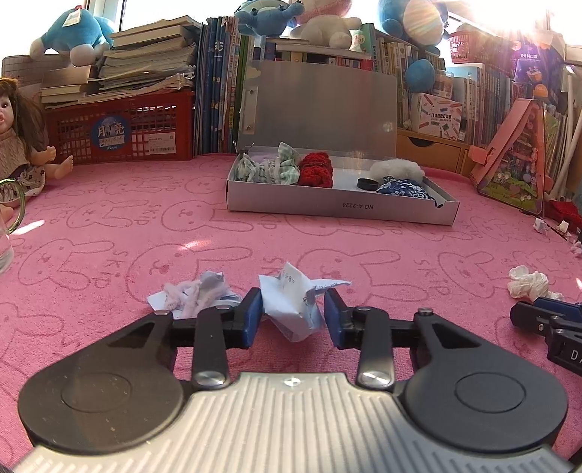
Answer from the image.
- the red basket at column 122, row 127 depth: 47.3 cm
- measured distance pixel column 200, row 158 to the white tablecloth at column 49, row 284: Not in the image
- Euclidean pixel column 441, row 377–pixel column 309, row 216: 27.1 cm
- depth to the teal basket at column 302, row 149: Not in frame
- pixel column 436, row 237 to pixel column 343, row 66 straight line: 40.3 cm
- crumpled white paper position in the image: column 294, row 306
